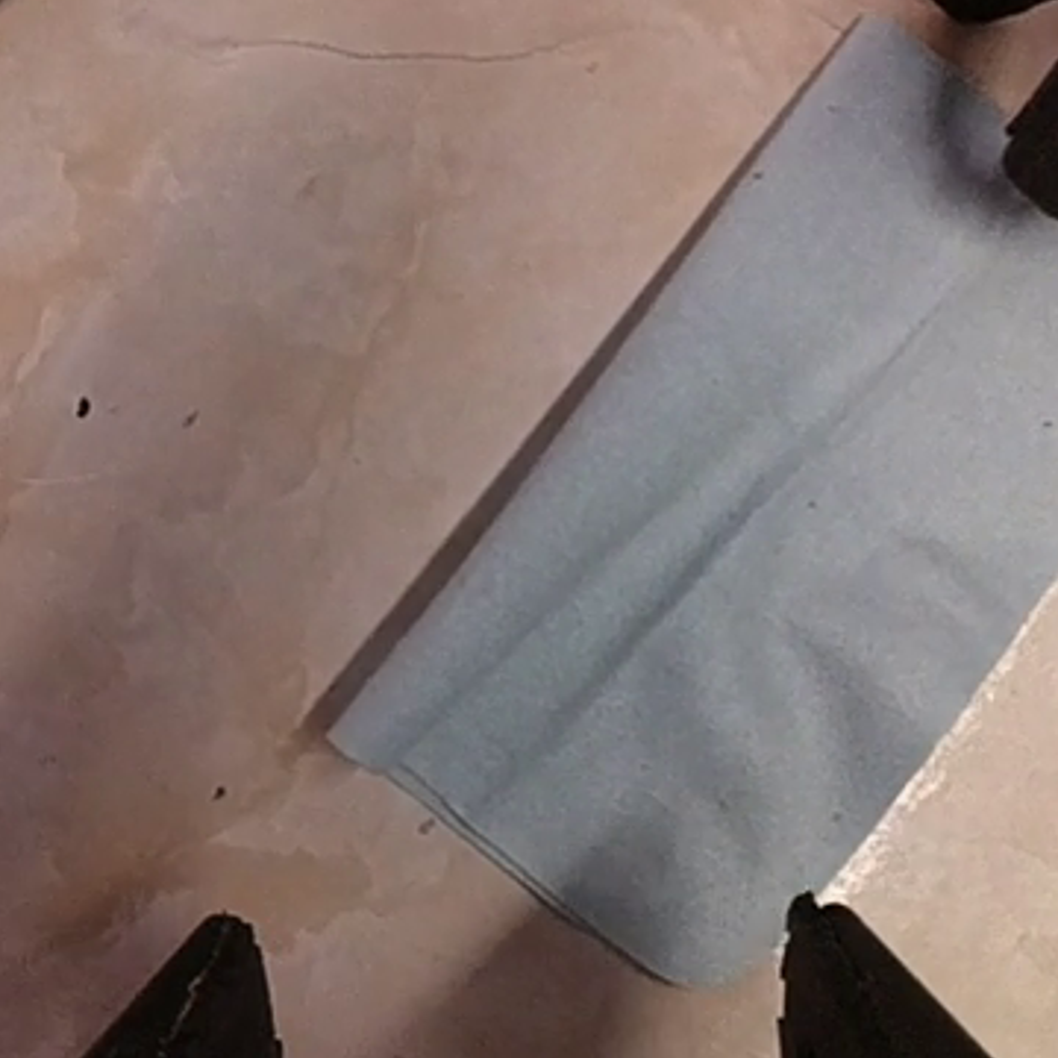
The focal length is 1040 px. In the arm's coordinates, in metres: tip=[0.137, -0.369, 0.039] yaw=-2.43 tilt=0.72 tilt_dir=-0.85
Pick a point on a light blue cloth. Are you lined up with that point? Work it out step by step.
Light blue cloth: at (886, 395)
Where the gripper would land if it went straight down: (531, 907)
Offset right in the picture ≈ 0.052 m
Offset up in the picture ≈ 0.067 m
Picture right, in the arm's axes = (cos(yaw), sin(yaw)) = (cos(-2.43), sin(-2.43)) = (-0.757, -0.653)
Picture up, in the arm's axes = (-sin(yaw), cos(yaw)) = (0.653, -0.757)
Move = offset right × picture right + offset up × picture up = 0.052 × (-0.757, -0.653) + 0.067 × (0.653, -0.757) = (0.004, -0.085) m
Target = tip + move = (0.137, -0.369) + (0.004, -0.085) = (0.141, -0.454) m
Length of the move = √(0.004² + (-0.085)²) = 0.085 m
Lined up (within 0.02 m)? 0.085 ≥ 0.02, so no
